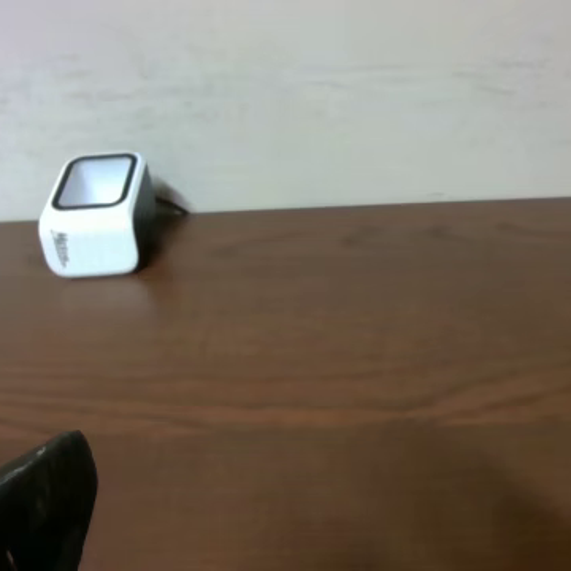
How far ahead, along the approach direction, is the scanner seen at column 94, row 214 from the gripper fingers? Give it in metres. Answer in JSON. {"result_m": 0.378}
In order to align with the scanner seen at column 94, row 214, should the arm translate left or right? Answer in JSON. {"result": "left"}
